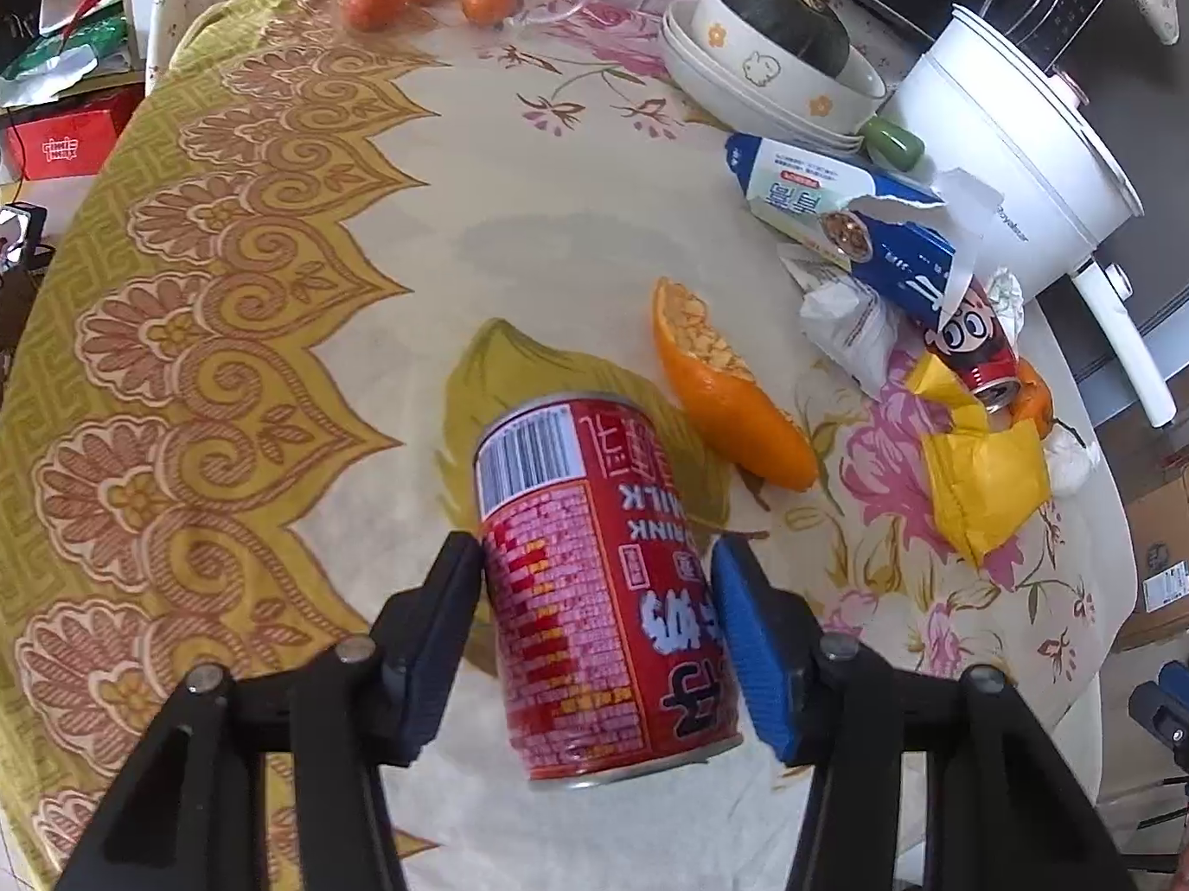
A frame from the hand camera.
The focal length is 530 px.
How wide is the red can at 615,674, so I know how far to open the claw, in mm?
Maybe 47 millimeters.
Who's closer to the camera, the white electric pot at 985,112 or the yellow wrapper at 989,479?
That would be the yellow wrapper.
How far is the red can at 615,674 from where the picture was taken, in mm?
93 millimeters or so.
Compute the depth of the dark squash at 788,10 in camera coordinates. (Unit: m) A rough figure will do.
Close to 0.25 meters.
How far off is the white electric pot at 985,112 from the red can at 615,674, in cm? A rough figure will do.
That's roughly 40 centimeters.
